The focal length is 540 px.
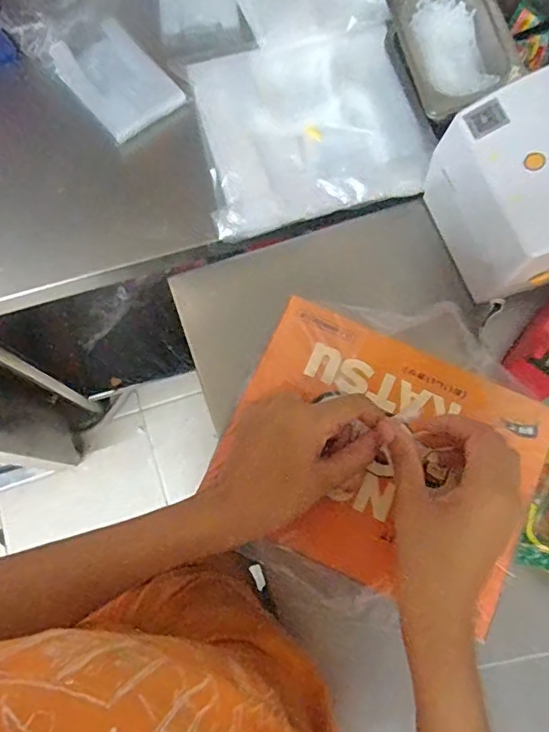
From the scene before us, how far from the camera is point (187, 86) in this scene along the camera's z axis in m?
0.68

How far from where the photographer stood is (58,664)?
226 mm

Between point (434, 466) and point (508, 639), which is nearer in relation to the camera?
point (434, 466)

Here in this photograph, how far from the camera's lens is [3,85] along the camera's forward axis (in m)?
0.68

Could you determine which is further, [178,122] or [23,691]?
[178,122]

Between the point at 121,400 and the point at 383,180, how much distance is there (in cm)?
89.5

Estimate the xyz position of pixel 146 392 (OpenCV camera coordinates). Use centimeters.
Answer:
(-31.6, 6.6, 132.1)

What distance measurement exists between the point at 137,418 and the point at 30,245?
0.75m

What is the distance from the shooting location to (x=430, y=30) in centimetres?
61.2

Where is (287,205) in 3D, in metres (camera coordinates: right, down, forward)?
(0.016, -0.190, 0.630)

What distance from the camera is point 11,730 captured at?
0.630 feet

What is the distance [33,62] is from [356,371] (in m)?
0.60

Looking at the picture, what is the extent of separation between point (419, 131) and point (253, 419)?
464 mm

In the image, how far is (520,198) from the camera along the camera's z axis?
50.0cm

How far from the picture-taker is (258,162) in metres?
0.65

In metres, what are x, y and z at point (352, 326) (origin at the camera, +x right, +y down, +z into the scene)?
(0.060, -0.030, 0.407)

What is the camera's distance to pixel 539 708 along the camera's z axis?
65.9 cm

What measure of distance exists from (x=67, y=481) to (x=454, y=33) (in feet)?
3.91

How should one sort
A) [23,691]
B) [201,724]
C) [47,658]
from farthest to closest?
[201,724], [47,658], [23,691]

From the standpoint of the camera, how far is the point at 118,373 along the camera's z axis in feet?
3.97

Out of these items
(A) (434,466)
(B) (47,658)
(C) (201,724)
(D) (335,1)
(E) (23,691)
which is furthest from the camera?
(D) (335,1)

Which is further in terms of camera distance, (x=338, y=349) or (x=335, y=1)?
(x=335, y=1)

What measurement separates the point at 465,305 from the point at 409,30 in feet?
1.04
